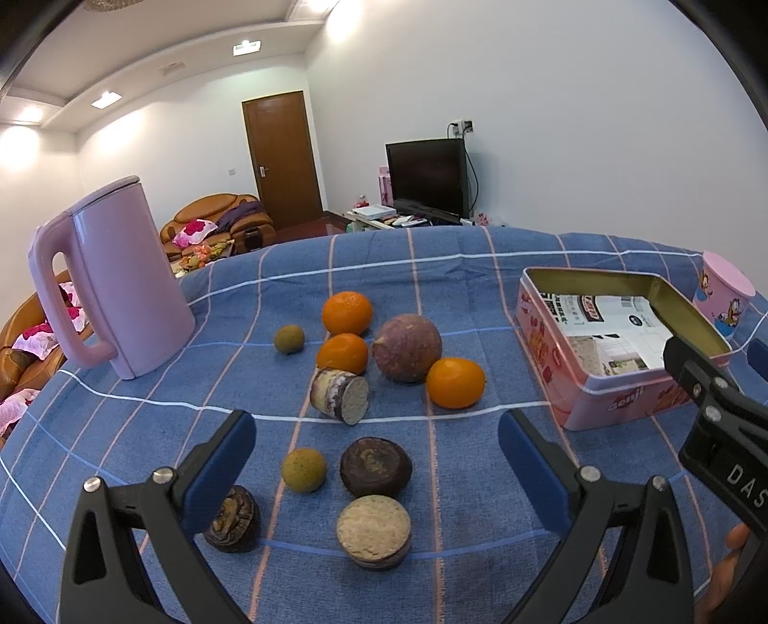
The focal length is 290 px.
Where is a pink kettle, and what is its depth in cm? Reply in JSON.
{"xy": [134, 304], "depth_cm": 23.8}
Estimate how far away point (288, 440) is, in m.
0.182
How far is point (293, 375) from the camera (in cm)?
23.9
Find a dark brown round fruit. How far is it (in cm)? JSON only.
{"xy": [374, 464], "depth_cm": 14.1}
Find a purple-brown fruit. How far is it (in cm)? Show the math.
Location: (406, 345)
Edges: (385, 375), (428, 320)
Span in the image = √((428 - 385)² + (375 - 320)²) = 70 px
Actual span ≈ 4.9 cm
Depth = focal length · actual span / span in the image = 290 · 4.9 / 70 = 20.3 cm
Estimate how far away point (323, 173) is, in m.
3.802
